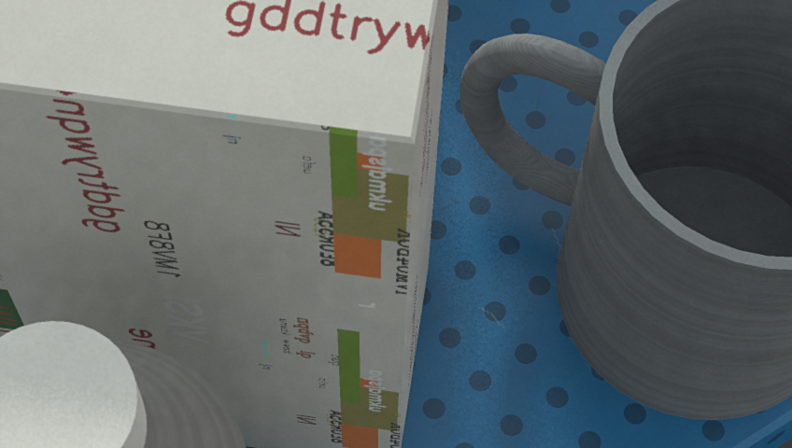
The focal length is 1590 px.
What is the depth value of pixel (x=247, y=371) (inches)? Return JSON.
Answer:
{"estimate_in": 14.5}
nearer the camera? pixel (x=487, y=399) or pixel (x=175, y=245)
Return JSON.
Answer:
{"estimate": "pixel (x=175, y=245)"}
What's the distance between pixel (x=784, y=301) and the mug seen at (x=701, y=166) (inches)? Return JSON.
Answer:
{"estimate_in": 4.0}
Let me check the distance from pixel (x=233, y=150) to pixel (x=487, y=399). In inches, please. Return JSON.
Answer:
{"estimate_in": 6.6}
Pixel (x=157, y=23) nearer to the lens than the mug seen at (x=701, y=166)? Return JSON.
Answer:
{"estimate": true}
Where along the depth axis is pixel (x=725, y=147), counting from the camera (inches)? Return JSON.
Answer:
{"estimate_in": 17.4}
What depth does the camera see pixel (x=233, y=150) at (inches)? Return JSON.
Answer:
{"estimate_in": 10.9}
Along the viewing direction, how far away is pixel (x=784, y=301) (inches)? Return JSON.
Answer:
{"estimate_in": 14.0}
